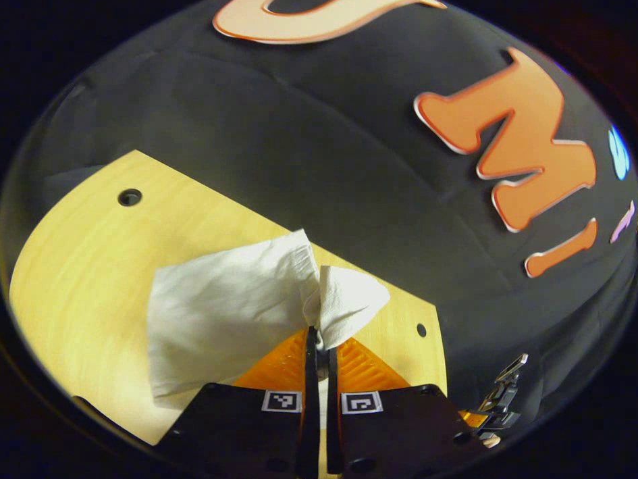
Checking point x=344, y=369 against point x=354, y=91, the farther from the camera turns out to be point x=354, y=91.
Checking point x=351, y=396 against point x=443, y=382, the farther from the camera turns out to be point x=443, y=382.
Checking point x=299, y=371 against point x=349, y=88, the farther from the camera turns out to be point x=349, y=88.
